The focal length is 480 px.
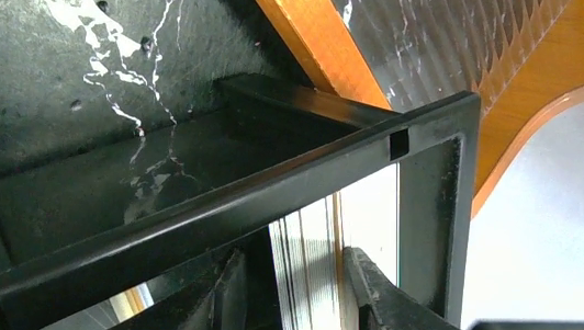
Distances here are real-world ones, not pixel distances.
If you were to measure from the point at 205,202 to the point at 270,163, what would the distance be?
3.9cm

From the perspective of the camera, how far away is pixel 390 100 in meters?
0.219

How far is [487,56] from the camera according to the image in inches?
10.08

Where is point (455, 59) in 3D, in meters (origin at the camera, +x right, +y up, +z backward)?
(0.082, 0.053, -0.240)

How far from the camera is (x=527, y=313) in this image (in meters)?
0.295

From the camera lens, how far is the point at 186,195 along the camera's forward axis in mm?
124

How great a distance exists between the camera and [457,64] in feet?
0.794

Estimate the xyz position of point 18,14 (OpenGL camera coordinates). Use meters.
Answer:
(-0.070, 0.038, -0.129)

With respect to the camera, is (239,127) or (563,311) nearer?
(239,127)

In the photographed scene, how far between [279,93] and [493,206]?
229 millimetres

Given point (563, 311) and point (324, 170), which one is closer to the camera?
point (324, 170)

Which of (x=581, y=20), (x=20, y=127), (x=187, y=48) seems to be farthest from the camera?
(x=581, y=20)

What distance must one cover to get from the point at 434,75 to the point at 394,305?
16.6 cm

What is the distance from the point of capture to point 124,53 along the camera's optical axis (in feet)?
0.483

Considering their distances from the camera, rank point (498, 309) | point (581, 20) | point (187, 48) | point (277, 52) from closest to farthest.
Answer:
point (187, 48) → point (277, 52) → point (581, 20) → point (498, 309)

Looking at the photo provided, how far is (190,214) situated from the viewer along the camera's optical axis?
9.8 cm

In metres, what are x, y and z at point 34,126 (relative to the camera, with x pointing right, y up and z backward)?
(-0.072, 0.010, -0.138)

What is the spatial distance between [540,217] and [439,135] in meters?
0.205

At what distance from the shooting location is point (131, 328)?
8.3 centimetres

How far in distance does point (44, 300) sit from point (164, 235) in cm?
2.3

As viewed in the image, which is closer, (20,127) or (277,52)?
(20,127)

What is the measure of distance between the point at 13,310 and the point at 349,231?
93mm

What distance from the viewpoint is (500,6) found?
0.249 meters
